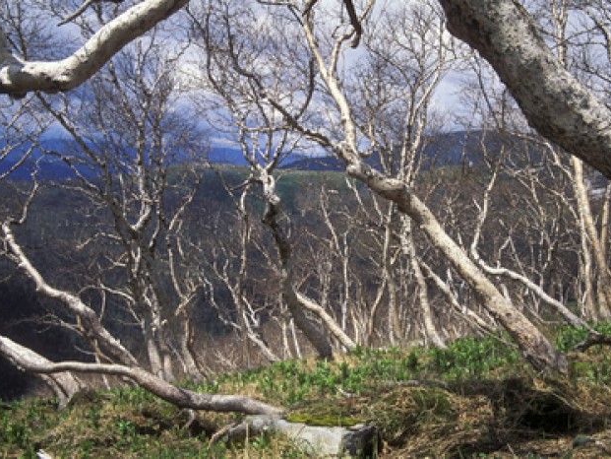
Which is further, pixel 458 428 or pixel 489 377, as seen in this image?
pixel 489 377

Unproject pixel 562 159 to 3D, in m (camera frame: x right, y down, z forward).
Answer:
(8.73, -2.39, 18.05)

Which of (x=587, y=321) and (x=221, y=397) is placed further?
(x=587, y=321)

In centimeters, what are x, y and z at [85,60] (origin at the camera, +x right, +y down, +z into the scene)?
(-108, -83, 262)

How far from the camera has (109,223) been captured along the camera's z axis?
42.2 ft

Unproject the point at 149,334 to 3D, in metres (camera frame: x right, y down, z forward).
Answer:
(-3.99, 2.68, 13.60)

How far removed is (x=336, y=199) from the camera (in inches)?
1073

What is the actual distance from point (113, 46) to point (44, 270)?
41947 millimetres

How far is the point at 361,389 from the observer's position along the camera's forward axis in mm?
5397

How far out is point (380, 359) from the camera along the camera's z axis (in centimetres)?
743

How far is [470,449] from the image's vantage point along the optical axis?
347 centimetres

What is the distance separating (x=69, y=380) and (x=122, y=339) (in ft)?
118

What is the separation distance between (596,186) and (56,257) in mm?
28663

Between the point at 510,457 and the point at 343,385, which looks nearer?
the point at 510,457

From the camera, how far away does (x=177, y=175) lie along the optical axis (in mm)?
16996

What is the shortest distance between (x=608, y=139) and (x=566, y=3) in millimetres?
7287

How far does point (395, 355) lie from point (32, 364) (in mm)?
4819

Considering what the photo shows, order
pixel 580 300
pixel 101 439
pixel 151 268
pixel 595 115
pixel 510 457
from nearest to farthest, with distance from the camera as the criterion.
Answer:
pixel 595 115
pixel 510 457
pixel 101 439
pixel 151 268
pixel 580 300

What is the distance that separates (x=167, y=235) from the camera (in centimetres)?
1235

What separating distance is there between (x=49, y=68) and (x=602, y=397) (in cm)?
428

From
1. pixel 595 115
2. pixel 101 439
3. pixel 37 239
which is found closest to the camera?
pixel 595 115

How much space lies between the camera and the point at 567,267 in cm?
3333

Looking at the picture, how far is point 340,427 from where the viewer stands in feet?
12.3
